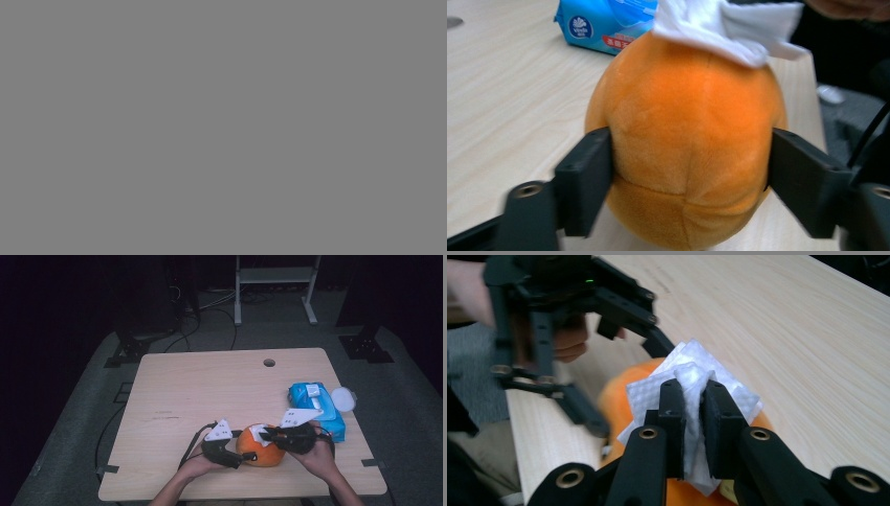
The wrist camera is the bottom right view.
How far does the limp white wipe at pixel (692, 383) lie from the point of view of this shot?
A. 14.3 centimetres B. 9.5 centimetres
B
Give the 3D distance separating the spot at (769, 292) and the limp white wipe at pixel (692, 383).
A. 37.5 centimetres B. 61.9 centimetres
A
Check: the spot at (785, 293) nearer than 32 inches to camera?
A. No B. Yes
B
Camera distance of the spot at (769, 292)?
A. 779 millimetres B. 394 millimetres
B
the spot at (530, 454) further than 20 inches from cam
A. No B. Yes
A
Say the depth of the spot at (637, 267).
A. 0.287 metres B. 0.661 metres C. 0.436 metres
C
